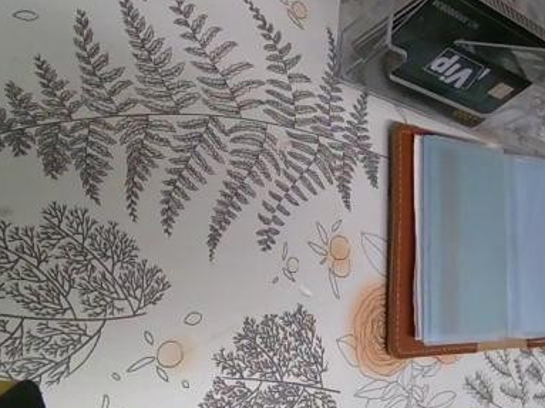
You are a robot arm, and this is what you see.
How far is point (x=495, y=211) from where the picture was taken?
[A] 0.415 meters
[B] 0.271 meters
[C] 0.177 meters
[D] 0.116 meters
B
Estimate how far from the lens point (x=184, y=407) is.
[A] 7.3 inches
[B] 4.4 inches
A
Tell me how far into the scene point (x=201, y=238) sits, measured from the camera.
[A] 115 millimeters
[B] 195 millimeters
B
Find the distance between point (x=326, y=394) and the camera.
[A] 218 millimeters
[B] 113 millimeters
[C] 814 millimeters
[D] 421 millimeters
A
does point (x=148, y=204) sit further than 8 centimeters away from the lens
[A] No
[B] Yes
B
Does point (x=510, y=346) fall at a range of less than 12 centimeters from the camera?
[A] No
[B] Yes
A
